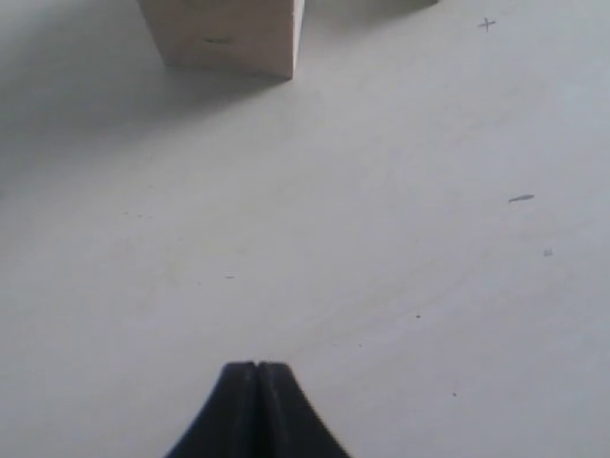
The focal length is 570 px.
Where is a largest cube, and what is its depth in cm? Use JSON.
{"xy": [236, 35], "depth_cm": 29.8}
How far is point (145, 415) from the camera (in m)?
0.300
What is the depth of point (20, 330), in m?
0.315
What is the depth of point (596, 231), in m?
0.301
